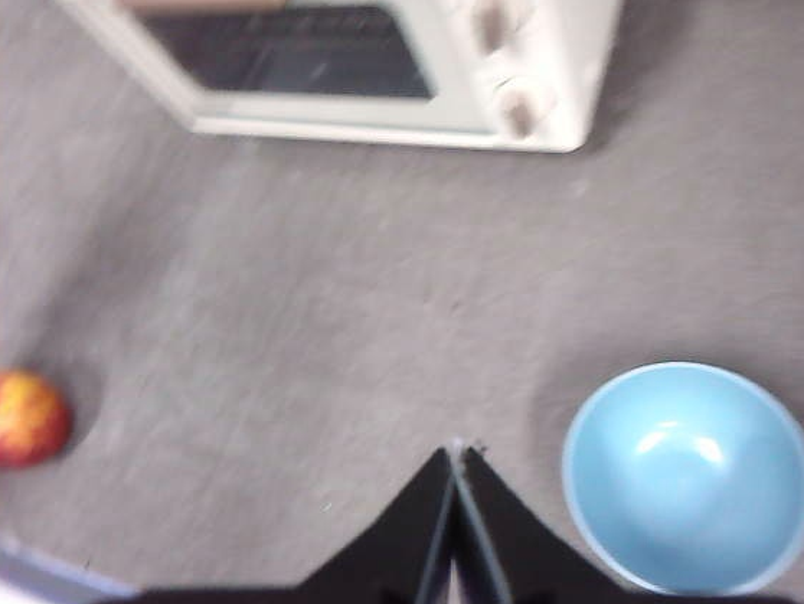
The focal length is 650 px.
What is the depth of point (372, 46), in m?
0.422
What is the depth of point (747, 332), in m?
0.411
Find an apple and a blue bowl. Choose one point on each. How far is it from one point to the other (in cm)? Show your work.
Apple: pixel (29, 412), depth ≈ 49.1 cm
Blue bowl: pixel (692, 473), depth ≈ 37.1 cm
Gap in the image plane ≈ 45.7 cm
Depth gap = 49.1 - 37.1 = 12.0 cm
Total distance = sqrt(gap in the image plane^2 + depth gap^2) = sqrt(45.7^2 + 12.0^2) = 47.2 cm
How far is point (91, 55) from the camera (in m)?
0.721
